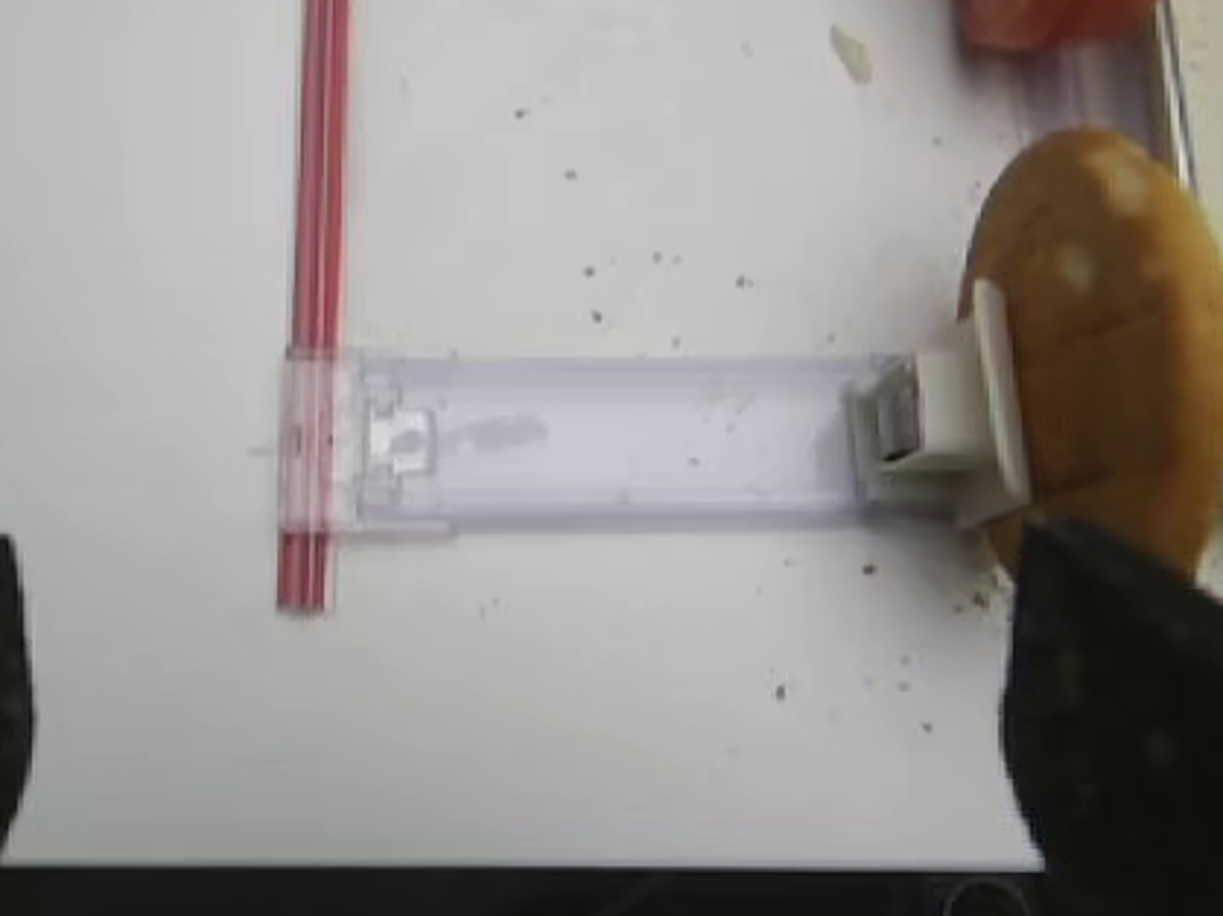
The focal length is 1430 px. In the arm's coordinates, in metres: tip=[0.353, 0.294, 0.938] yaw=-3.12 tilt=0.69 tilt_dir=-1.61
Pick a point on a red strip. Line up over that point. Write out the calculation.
Red strip: pixel (305, 570)
Spot straight below the gripper: (469, 707)
Gap right in the picture ≈ -0.034 m
Gap up in the picture ≈ 0.028 m
Picture right, in the arm's axes = (cos(yaw), sin(yaw)) = (cos(-3.12), sin(-3.12)) = (-1.000, -0.022)
Picture up, in the arm's axes = (-sin(yaw), cos(yaw)) = (0.022, -1.000)
Move = gap right × picture right + gap up × picture up = -0.034 × (-1.000, -0.022) + 0.028 × (0.022, -1.000) = (0.035, -0.027) m
New position = tip + move = (0.353, 0.294) + (0.035, -0.027) = (0.388, 0.267) m
Distance to move = √(0.035² + (-0.027)²) = 0.044 m
Lined up to begin with (within 0.02 m)? 0.044 ≥ 0.02, so no
